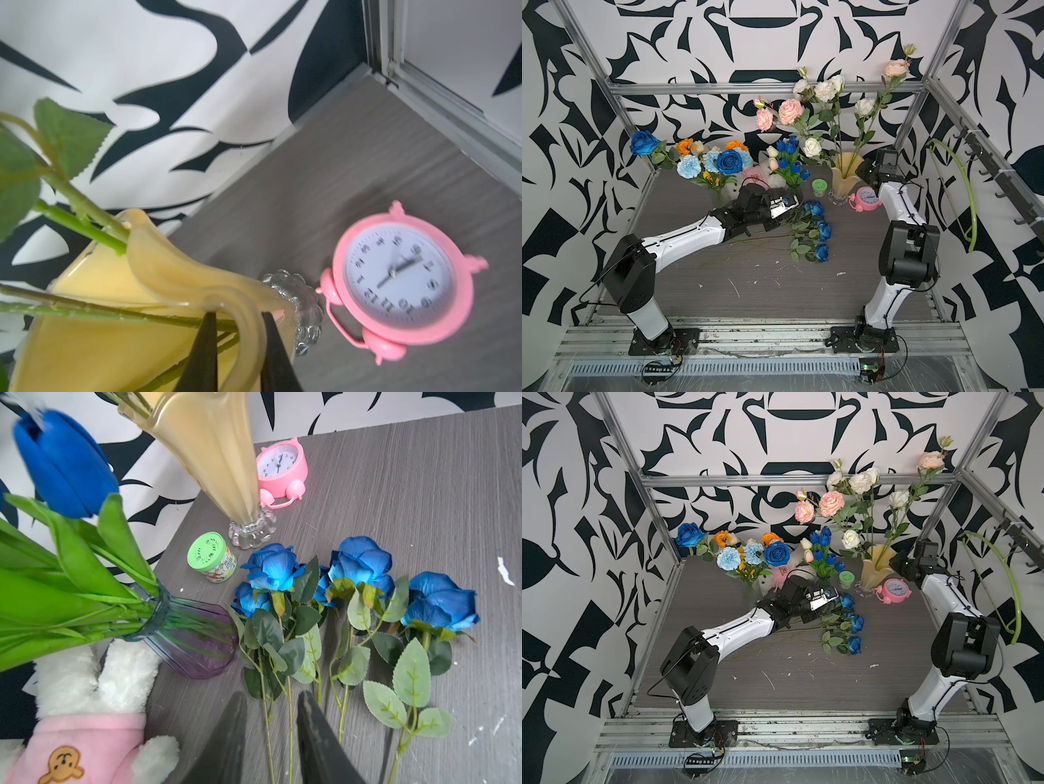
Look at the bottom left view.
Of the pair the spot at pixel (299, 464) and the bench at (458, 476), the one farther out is the spot at pixel (299, 464).
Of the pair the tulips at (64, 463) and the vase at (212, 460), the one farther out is the vase.
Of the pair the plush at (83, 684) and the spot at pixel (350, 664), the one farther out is the plush at (83, 684).
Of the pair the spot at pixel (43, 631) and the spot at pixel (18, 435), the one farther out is the spot at pixel (43, 631).
